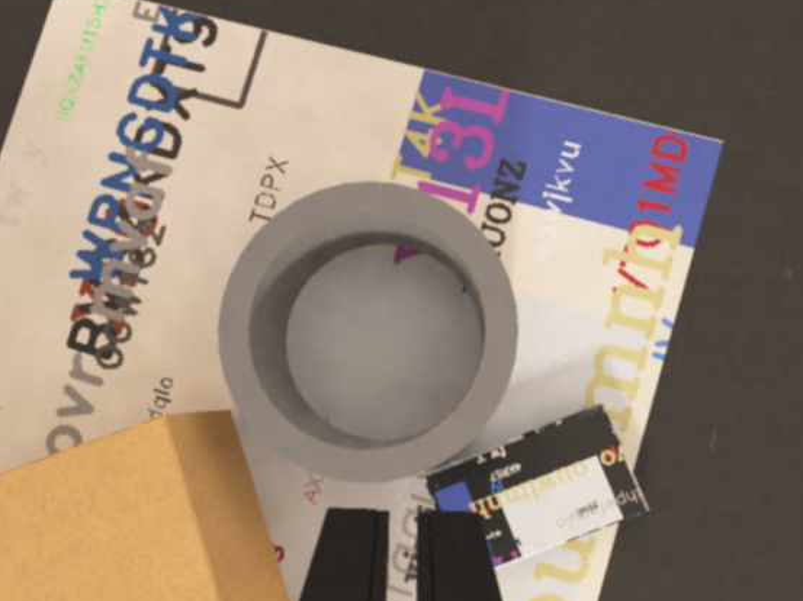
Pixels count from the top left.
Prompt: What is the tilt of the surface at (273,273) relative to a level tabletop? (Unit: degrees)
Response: 90 degrees

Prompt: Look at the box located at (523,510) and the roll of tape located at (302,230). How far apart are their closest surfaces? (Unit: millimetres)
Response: 4 millimetres

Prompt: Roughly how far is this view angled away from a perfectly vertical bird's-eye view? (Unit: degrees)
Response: 9 degrees

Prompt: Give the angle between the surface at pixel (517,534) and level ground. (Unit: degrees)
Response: 0 degrees

